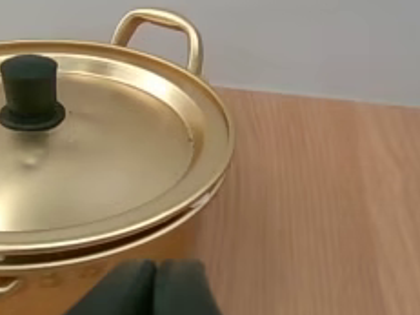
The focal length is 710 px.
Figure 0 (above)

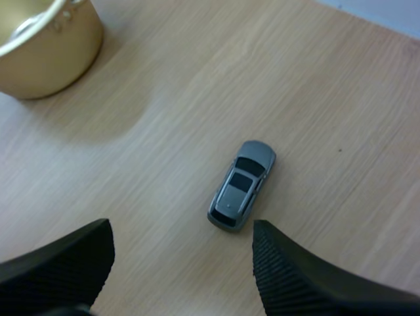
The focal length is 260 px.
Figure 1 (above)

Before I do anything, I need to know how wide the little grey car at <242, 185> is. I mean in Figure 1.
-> 1.0 inches
